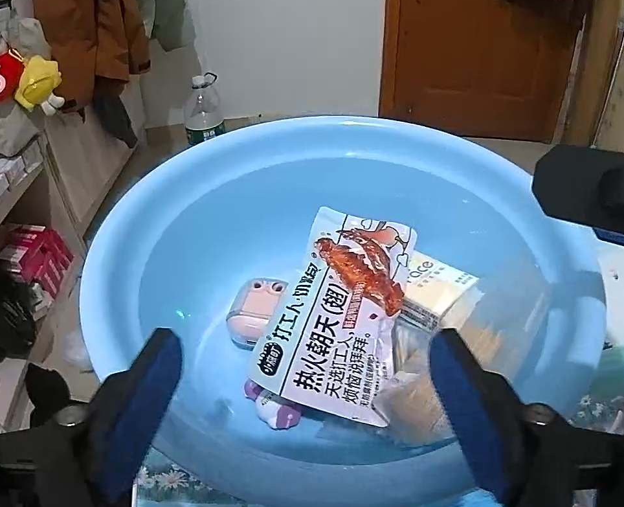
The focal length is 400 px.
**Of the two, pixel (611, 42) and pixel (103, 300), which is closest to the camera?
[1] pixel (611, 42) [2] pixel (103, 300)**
2

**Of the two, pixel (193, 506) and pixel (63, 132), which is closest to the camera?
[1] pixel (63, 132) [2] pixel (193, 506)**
2

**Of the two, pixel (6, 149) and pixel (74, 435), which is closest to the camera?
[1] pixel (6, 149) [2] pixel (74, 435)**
2

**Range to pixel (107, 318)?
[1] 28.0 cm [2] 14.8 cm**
2

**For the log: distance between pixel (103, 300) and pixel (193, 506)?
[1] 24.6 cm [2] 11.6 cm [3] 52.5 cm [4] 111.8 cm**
2

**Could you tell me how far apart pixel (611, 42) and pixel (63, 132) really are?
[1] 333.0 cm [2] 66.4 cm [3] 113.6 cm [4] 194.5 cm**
4

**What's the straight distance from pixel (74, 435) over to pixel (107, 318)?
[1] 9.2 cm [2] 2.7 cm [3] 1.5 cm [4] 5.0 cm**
1

